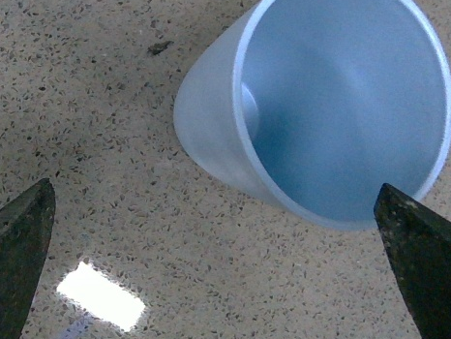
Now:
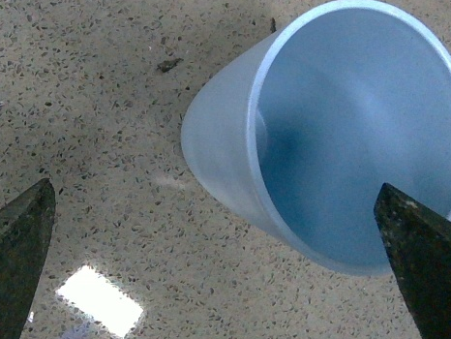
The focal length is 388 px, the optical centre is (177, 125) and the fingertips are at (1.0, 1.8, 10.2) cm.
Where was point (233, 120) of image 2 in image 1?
[219, 89]
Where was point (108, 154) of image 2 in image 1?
[103, 136]
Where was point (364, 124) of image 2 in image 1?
[349, 94]
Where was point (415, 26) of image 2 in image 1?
out of view
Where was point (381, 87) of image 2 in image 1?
[364, 57]
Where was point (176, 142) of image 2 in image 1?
[169, 123]
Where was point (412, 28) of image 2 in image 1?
out of view
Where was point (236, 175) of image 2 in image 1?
[227, 147]
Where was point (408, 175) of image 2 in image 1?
[392, 142]
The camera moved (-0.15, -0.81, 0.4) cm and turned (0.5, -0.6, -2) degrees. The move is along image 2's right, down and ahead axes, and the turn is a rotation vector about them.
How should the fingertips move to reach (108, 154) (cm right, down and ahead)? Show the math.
Match in image 1: (103, 136)
Lens distortion: small
With the camera's turn undone = (103, 136) rotated by (-0.5, 0.6, 2) degrees = (107, 137)
Disparity in y = 137 - 154 = -17 px
Pixels from centre = 137 - 125 = 12 px
Depth = (focal length * move down - pixels from centre * move ahead) / disparity = (388 * (-0.81) - 12 * 0.4) / (-17) = (-314.28 - 4.8) / (-17) = -319.08 / (-17) = 18.8 cm
Right of the camera = (x - centre x) * depth / focal length = (108 - 177) * 18.8 / 388 = -3.3 cm
Down from the camera = (y - centre y) * depth / focal length = (154 - 125) * 18.8 / 388 = 1.4 cm
From the fingertips = (right, down, depth) - fingertips = (-3.3, 1.4, 18.8) - (1.0, 1.8, 10.2) = (-4.3, -0.4, 8.6) cm
If I closed now, would that point be between the fingertips? no
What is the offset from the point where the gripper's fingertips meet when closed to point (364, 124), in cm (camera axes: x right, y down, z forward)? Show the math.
Match in image 1: (349, 94)
Lens distortion: small
With the camera's turn undone = (349, 94) rotated by (-0.5, 0.6, 2) degrees = (355, 103)
Disparity in y = 103 - 124 = -21 px
Pixels from centre = 103 - 125 = -22 px
Depth = (focal length * move down - pixels from centre * move ahead) / disparity = (388 * (-0.81) - (-22) * 0.4) / (-21) = (-314.28 - (-8.8)) / (-21) = -305.48 / (-21) = 14.5 cm
Right of the camera = (x - centre x) * depth / focal length = (364 - 177) * 14.5 / 388 = 7.0 cm
Down from the camera = (y - centre y) * depth / focal length = (124 - 125) * 14.5 / 388 = 0.0 cm
From the fingertips = (right, down, depth) - fingertips = (7.0, 0.0, 14.5) - (1.0, 1.8, 10.2) = (6.0, -1.8, 4.3) cm
If I closed now, would that point be between the fingertips? no
